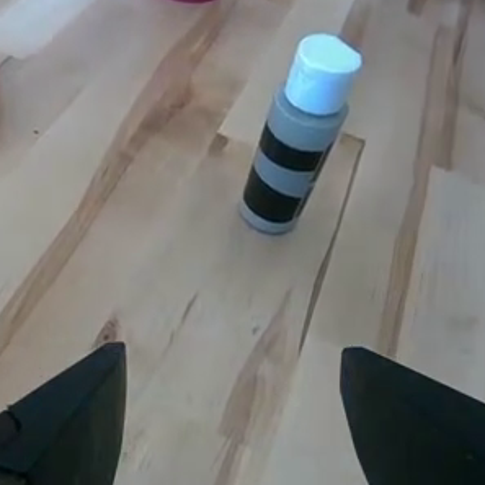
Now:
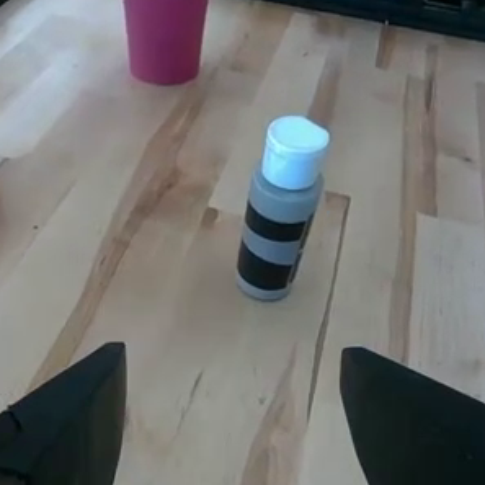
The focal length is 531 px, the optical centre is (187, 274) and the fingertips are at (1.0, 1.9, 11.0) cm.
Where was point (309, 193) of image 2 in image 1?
[332, 121]
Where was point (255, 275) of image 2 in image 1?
[261, 204]
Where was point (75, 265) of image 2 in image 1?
[76, 173]
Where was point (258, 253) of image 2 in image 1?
[268, 182]
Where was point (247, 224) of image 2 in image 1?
[261, 149]
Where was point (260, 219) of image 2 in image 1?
[276, 144]
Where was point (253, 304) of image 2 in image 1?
[256, 235]
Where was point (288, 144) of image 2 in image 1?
[318, 62]
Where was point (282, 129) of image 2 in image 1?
[314, 47]
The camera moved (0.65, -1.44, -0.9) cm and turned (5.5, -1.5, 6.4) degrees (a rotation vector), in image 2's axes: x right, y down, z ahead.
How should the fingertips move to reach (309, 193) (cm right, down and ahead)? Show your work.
Match in image 1: (332, 121)
Lens distortion: small
With the camera's turn undone = (332, 121) rotated by (-5.5, 1.5, -6.4) degrees = (328, 158)
Parallax in y = 158 - 193 = -35 px
Pixels from centre = 158 - 274 = -116 px
Depth = (focal length · move down - pixels from centre · move ahead) / parallax = (531 · (-1.44) - (-116) · (-0.9)) / (-35) = (-764.64 - 104.4) / (-35) = -869.04 / (-35) = 24.8 cm
Right of the camera = (x - centre x) · depth / focal length = (309 - 187) · 24.8 / 531 = 5.7 cm
Down from the camera = (y - centre y) · depth / focal length = (193 - 274) · 24.8 / 531 = -3.8 cm
Offset = (right, down, depth) - fingertips = (5.7, -3.8, 24.8) - (1.0, 1.9, 11.0) = (4.7, -5.7, 13.8) cm
Between the fingers? no
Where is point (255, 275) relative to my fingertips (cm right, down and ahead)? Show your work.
Match in image 1: (261, 204)
Lens distortion: small
With the camera's turn undone = (261, 204) rotated by (-5.5, 1.5, -6.4) degrees = (269, 247)
Parallax in y = 247 - 275 = -28 px
Pixels from centre = 247 - 274 = -27 px
Depth = (focal length · move down - pixels from centre · move ahead) / parallax = (531 · (-1.44) - (-27) · (-0.9)) / (-28) = (-764.64 - 24.3) / (-28) = -788.94 / (-28) = 28.2 cm
Right of the camera = (x - centre x) · depth / focal length = (255 - 187) · 28.2 / 531 = 3.6 cm
Down from the camera = (y - centre y) · depth / focal length = (275 - 274) · 28.2 / 531 = 0.1 cm
Offset = (right, down, depth) - fingertips = (3.6, 0.1, 28.2) - (1.0, 1.9, 11.0) = (2.6, -1.8, 17.2) cm
Between the fingers? no
